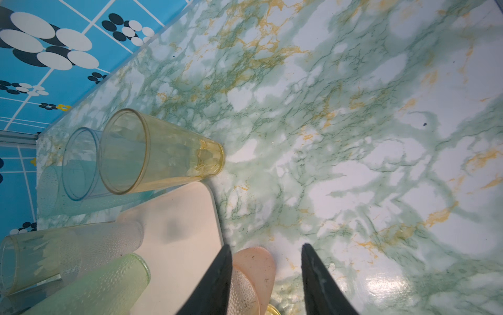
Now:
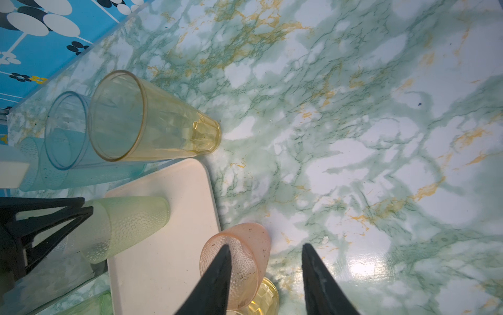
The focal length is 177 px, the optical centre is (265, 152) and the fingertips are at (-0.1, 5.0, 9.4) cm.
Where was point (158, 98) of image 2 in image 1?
[161, 131]
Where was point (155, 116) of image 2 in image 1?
[158, 149]
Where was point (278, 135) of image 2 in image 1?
[280, 158]
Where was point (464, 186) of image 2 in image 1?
[480, 212]
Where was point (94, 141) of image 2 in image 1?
[104, 174]
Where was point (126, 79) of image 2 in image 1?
[132, 116]
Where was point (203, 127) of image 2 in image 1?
[206, 153]
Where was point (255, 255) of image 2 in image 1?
[256, 287]
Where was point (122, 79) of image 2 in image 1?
[128, 115]
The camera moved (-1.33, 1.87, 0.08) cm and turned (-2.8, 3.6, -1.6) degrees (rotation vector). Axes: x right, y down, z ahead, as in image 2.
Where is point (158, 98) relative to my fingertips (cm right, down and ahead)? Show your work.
Match in image 1: (161, 131)
Lens distortion: small, but non-square pixels can throw off triangulation
Estimated depth ≈ 17.5 cm
Right of the camera ≈ -10.7 cm
Down from the camera ≈ -5.1 cm
Offset = (right, down, depth) - fingertips = (-10.7, -5.1, 17.5) - (-0.1, 5.0, 9.4) = (-10.6, -10.1, 8.1) cm
Would the fingertips close on that exact spot? no
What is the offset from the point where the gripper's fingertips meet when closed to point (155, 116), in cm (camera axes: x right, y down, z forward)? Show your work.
Match in image 1: (158, 149)
Lens distortion: small, but non-square pixels can throw off triangulation
Estimated depth ≈ 16.8 cm
Right of the camera = (x - centre x) · depth / focal length = (155 - 265) · 16.8 / 177 = -10.4 cm
Down from the camera = (y - centre y) · depth / focal length = (116 - 152) · 16.8 / 177 = -3.4 cm
Offset = (right, down, depth) - fingertips = (-10.4, -3.4, 16.8) - (-0.1, 5.0, 9.4) = (-10.3, -8.4, 7.4) cm
Would the fingertips close on that exact spot? no
